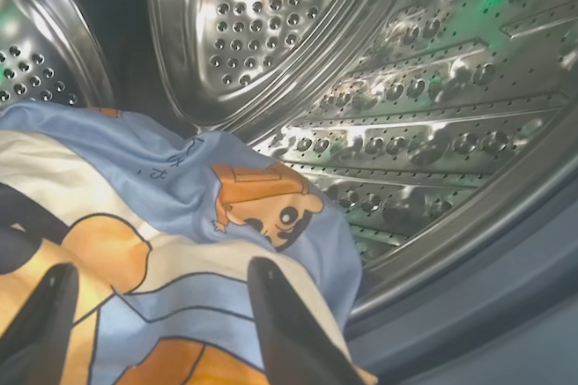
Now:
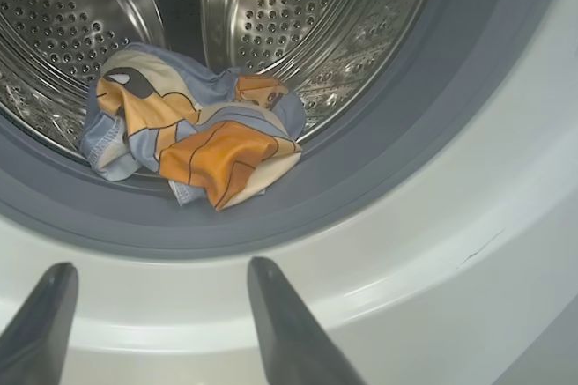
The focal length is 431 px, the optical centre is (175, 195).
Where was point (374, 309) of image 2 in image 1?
out of view
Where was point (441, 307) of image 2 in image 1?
out of view
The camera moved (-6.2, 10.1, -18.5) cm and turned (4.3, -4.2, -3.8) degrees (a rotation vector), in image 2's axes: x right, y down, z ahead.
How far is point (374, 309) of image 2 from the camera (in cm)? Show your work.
In image 1: out of view, so can't triangulate
Depth by eye: about 27.8 cm
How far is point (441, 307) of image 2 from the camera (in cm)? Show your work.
In image 1: out of view, so can't triangulate
Depth by eye: about 27.0 cm
